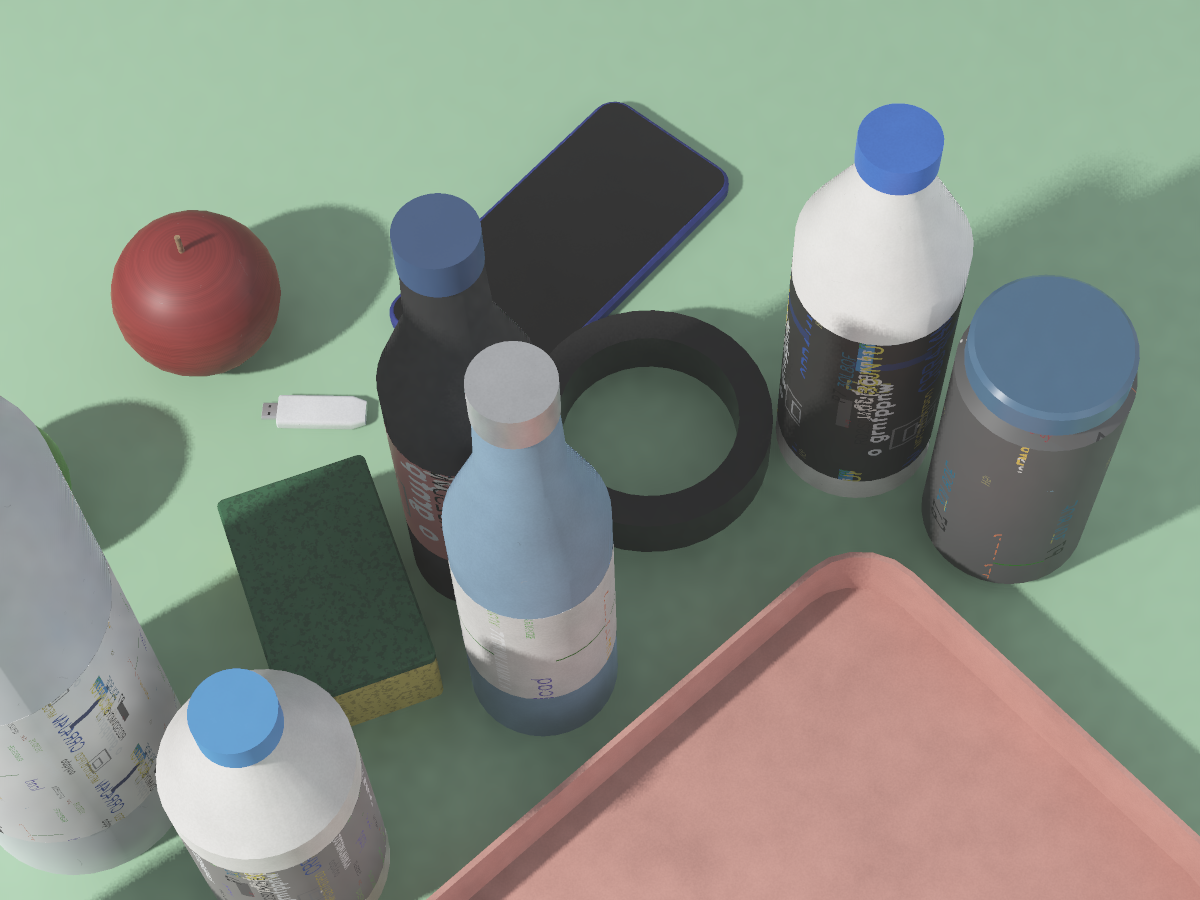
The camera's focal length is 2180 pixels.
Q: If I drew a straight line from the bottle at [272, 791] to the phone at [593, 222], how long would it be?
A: roughly 35.0 cm
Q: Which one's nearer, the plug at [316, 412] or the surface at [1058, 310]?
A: the surface at [1058, 310]
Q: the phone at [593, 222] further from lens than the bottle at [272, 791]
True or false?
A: true
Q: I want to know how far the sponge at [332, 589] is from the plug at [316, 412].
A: roughly 10.7 cm
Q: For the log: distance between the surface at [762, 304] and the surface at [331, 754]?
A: roughly 32.4 cm
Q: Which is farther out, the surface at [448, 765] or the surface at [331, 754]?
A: the surface at [448, 765]
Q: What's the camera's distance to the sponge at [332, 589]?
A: roughly 86.3 cm
